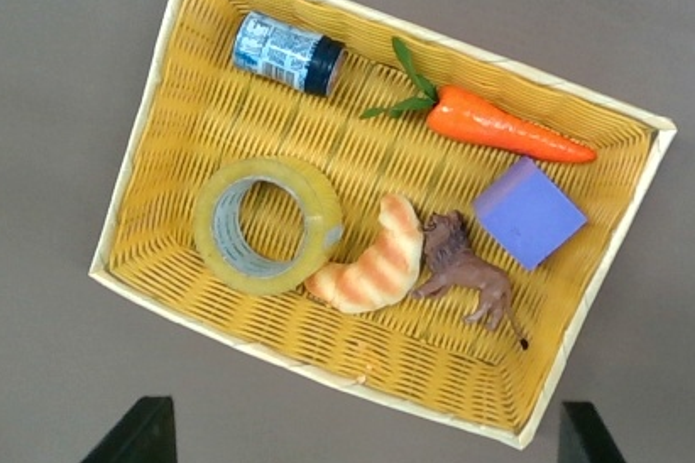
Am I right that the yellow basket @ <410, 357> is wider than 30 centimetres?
yes
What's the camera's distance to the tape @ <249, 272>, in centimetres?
Somewhere near 53.0 centimetres.
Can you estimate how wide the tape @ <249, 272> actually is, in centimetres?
Close to 11.8 centimetres.
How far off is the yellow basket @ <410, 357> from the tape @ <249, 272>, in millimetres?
I'd say 157 millimetres.
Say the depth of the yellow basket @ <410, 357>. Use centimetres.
It's 56.9 centimetres away.
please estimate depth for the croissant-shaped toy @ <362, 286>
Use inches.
I'd say 21.5 inches.
